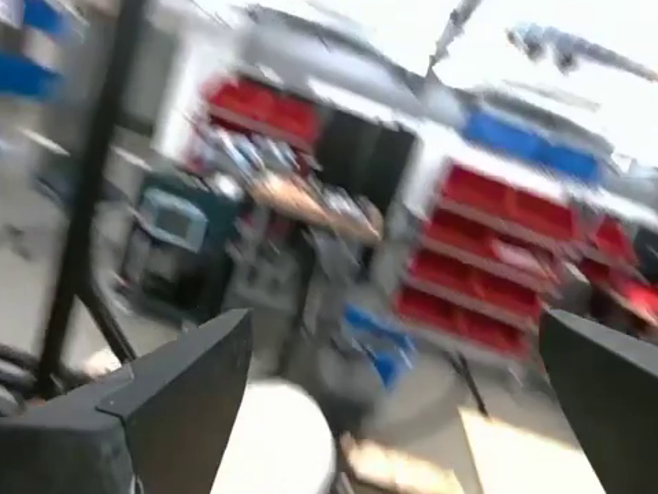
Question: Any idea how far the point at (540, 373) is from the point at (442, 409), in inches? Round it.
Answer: Close to 45 in.

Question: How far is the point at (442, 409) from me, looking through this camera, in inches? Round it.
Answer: 109 in, roughly.

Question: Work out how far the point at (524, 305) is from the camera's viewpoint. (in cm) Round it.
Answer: Maybe 329 cm.

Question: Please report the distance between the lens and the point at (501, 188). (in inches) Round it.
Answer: The point at (501, 188) sits about 130 in away.

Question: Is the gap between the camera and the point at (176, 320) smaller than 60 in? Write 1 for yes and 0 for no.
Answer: 0

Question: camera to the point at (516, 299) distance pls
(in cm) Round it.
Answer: The camera is 331 cm from the point at (516, 299).

